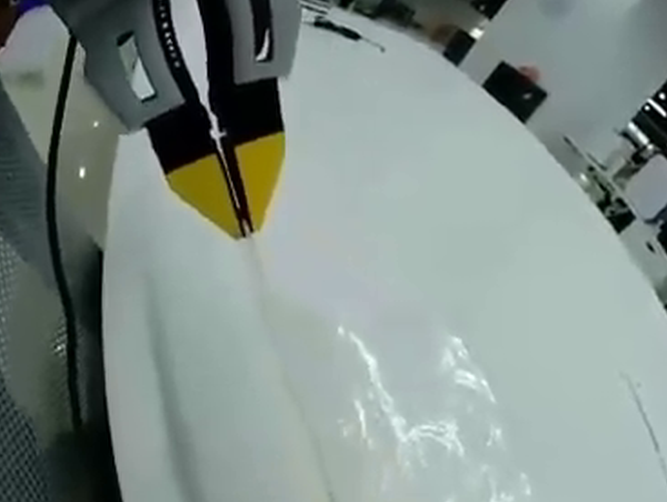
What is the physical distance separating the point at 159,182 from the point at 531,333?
367 millimetres

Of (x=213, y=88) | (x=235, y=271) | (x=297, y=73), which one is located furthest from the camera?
(x=297, y=73)

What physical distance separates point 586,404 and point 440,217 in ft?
0.848

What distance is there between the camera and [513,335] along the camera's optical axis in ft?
1.063

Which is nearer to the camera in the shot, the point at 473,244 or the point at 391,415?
the point at 391,415

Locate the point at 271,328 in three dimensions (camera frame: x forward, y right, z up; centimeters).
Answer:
(22.5, -3.8, -4.6)

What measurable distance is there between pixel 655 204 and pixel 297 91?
86.63 inches

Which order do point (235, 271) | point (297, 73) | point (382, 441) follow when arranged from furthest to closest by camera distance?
point (297, 73) > point (235, 271) > point (382, 441)

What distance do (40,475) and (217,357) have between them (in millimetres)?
117

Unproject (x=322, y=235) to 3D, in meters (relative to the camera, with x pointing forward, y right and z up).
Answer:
(0.303, -0.009, 0.012)

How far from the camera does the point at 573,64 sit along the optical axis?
1.963 m

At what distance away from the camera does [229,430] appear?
0.562ft

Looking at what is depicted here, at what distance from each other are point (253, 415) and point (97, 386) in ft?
0.284

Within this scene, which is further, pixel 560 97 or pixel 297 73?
pixel 560 97

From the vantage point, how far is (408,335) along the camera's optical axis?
0.266 m

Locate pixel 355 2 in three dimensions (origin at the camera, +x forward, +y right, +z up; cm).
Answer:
(454.4, 25.7, 355.8)

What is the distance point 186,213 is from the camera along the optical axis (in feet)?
0.856

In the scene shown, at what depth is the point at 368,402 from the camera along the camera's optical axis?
21.5 cm

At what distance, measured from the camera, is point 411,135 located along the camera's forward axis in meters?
0.547

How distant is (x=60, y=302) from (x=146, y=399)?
0.077 metres

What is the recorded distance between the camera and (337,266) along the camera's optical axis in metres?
0.285

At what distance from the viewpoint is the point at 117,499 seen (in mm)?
127

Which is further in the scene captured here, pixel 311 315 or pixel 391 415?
pixel 311 315
